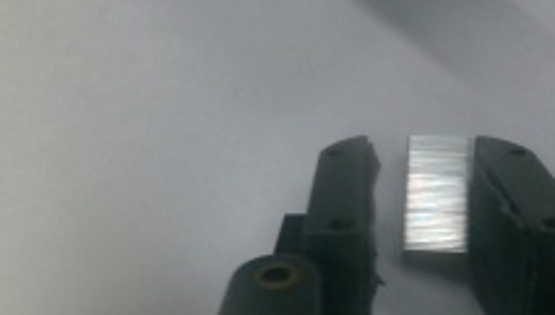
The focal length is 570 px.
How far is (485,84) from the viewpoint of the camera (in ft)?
0.40

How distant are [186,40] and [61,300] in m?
0.06

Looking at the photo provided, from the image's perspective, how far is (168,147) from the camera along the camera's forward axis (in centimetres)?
12.8

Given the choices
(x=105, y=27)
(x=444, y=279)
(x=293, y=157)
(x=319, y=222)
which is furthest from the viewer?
(x=105, y=27)

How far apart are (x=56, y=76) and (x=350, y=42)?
0.07 meters

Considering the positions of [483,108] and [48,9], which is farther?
[48,9]

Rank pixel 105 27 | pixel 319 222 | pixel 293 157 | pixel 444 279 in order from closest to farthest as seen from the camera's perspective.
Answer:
pixel 319 222, pixel 444 279, pixel 293 157, pixel 105 27

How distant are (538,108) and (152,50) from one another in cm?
9.0

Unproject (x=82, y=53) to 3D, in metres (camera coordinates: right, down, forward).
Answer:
(-0.045, -0.025, 0.143)

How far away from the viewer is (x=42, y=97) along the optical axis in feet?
0.46

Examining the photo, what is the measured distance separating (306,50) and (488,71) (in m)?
0.04

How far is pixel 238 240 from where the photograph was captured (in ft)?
0.38

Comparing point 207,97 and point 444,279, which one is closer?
point 444,279

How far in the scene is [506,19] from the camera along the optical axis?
0.419 ft

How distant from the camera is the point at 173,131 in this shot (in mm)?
129

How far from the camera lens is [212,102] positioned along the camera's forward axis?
0.429 feet

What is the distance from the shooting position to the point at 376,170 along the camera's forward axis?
0.10 metres

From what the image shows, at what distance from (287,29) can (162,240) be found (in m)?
0.06

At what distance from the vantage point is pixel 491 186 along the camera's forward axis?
8.0cm

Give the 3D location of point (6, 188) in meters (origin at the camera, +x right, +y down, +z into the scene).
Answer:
(-0.056, 0.006, 0.130)

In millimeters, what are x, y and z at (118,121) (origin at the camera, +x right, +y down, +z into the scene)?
(-34, -8, 133)

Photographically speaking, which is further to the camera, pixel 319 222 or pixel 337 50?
pixel 337 50

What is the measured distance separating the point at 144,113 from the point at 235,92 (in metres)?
0.02
